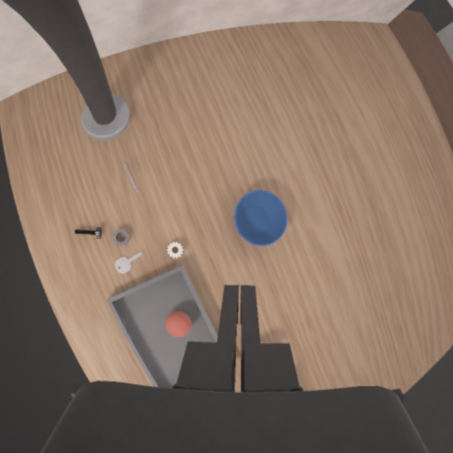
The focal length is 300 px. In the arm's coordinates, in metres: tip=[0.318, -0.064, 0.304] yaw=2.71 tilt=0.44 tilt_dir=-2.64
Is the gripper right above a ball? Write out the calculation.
Ball: pixel (177, 324)
Going straight down, the gripper lands at: (187, 267)
Gap right in the picture: about -0.019 m
Gap up in the picture: about -0.089 m
Picture right, in the arm's axes = (cos(yaw), sin(yaw)) = (cos(2.71), sin(2.71)) = (-0.908, 0.418)
Picture up, in the arm's axes = (-sin(yaw), cos(yaw)) = (-0.418, -0.908)
Move = gap right * picture right + gap up * picture up = -0.019 * (-0.908, 0.418) + (-0.089) * (-0.418, -0.908) = (0.054, 0.073) m
New position = tip + move = (0.318, -0.064) + (0.054, 0.073) = (0.372, 0.009) m
Distance to move = sqrt(0.054^2 + 0.073^2) = 0.091 m
Lined up (within 0.02 m)? 0.091 >= 0.02, so no
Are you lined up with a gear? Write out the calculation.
Gear: pixel (179, 249)
Going straight down, the gripper lands at: (187, 267)
Gap right in the picture: about -0.015 m
Gap up in the picture: about 0.030 m
Picture right, in the arm's axes = (cos(yaw), sin(yaw)) = (cos(2.71), sin(2.71)) = (-0.908, 0.418)
Picture up, in the arm's axes = (-sin(yaw), cos(yaw)) = (-0.418, -0.908)
Move = gap right * picture right + gap up * picture up = -0.015 * (-0.908, 0.418) + 0.030 * (-0.418, -0.908) = (0.001, -0.034) m
New position = tip + move = (0.318, -0.064) + (0.001, -0.034) = (0.319, -0.098) m
Distance to move = sqrt(0.001^2 + (-0.034)^2) = 0.034 m
Lined up (within 0.02 m)? 0.034 >= 0.02, so no
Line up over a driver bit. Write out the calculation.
Driver bit: pixel (131, 178)
Going straight down, the gripper lands at: (187, 267)
Gap right in the picture: about -0.103 m
Gap up in the picture: about 0.147 m
Picture right, in the arm's axes = (cos(yaw), sin(yaw)) = (cos(2.71), sin(2.71)) = (-0.908, 0.418)
Picture up, in the arm's axes = (-sin(yaw), cos(yaw)) = (-0.418, -0.908)
Move = gap right * picture right + gap up * picture up = -0.103 * (-0.908, 0.418) + 0.147 * (-0.418, -0.908) = (0.032, -0.177) m
New position = tip + move = (0.318, -0.064) + (0.032, -0.177) = (0.350, -0.241) m
Distance to move = sqrt(0.032^2 + (-0.177)^2) = 0.180 m
Lined up to begin with (within 0.02 m)? 0.180 >= 0.02, so no
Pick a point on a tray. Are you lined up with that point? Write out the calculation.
Tray: pixel (150, 318)
Going straight down, the gripper lands at: (187, 267)
Gap right in the picture: about -0.063 m
Gap up in the picture: about -0.090 m
Picture right, in the arm's axes = (cos(yaw), sin(yaw)) = (cos(2.71), sin(2.71)) = (-0.908, 0.418)
Picture up, in the arm's axes = (-sin(yaw), cos(yaw)) = (-0.418, -0.908)
Move = gap right * picture right + gap up * picture up = -0.063 * (-0.908, 0.418) + (-0.090) * (-0.418, -0.908) = (0.095, 0.055) m
New position = tip + move = (0.318, -0.064) + (0.095, 0.055) = (0.413, -0.009) m
Distance to move = sqrt(0.095^2 + 0.055^2) = 0.110 m
Lined up (within 0.02 m)? 0.110 >= 0.02, so no
